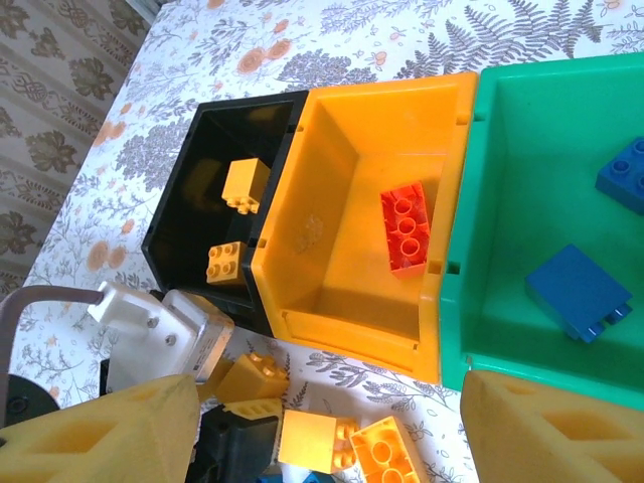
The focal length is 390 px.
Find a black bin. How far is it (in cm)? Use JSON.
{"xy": [187, 216], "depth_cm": 34.4}
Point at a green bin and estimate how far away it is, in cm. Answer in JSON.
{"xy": [523, 200], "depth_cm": 26.4}
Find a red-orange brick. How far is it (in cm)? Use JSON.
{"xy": [407, 229], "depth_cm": 28.1}
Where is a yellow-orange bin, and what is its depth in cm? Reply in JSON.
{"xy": [343, 181], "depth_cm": 32.5}
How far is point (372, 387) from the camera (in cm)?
27.1
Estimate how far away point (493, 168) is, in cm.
23.1
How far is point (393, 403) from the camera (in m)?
0.261
